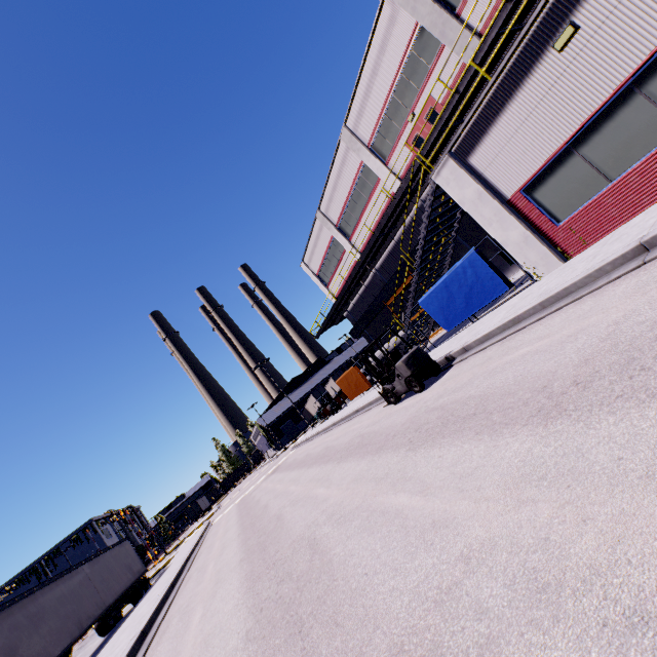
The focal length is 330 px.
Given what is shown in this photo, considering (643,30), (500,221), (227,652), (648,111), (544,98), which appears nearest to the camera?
(227,652)

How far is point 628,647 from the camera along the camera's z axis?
150 cm

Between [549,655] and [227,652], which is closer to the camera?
[549,655]

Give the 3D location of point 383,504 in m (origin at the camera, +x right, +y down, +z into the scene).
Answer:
(0.84, 2.68, 5.00)

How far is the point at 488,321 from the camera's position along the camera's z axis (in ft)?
34.8

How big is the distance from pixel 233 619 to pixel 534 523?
5.56m

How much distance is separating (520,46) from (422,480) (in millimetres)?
10211

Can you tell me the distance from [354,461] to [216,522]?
28207 mm

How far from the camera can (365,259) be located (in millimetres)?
25797

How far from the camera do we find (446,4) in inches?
601

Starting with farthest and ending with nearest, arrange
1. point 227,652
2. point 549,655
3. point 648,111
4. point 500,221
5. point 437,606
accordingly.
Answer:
point 500,221 → point 648,111 → point 227,652 → point 437,606 → point 549,655

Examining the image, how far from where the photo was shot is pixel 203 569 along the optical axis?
40.7 ft

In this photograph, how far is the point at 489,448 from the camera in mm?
4059

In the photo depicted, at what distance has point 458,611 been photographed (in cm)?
235

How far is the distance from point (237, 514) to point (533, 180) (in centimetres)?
2296

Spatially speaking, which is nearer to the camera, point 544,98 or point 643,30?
point 643,30

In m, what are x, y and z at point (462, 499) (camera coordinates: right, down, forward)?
(1.44, 1.84, 3.53)

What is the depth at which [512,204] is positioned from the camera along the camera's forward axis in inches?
397

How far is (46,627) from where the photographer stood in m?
12.9

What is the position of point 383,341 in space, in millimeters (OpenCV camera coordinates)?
(5653, 1321, 33812)

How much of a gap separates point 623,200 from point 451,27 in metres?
13.1

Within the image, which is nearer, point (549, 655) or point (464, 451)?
point (549, 655)

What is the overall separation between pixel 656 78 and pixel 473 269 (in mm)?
6243
